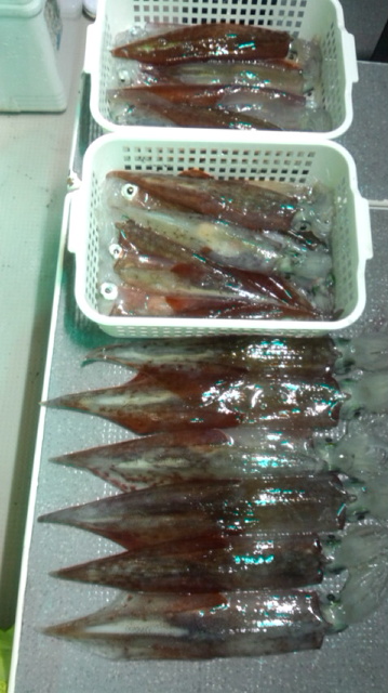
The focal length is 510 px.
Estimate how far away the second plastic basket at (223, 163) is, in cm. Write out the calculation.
Endpoints: (67, 233), (371, 233)
Actual span: about 33.9 cm
Apparent span = 371 - 67 = 304 px
Distance from the camera = focal length * actual span / apparent span = 510 * 33.9 / 304 = 56.9 cm
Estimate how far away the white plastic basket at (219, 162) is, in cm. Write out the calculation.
Endpoints: (68, 234), (371, 234)
Actual span: about 33.7 cm
Apparent span = 371 - 68 = 303 px
Distance from the camera = focal length * actual span / apparent span = 510 * 33.7 / 303 = 56.7 cm
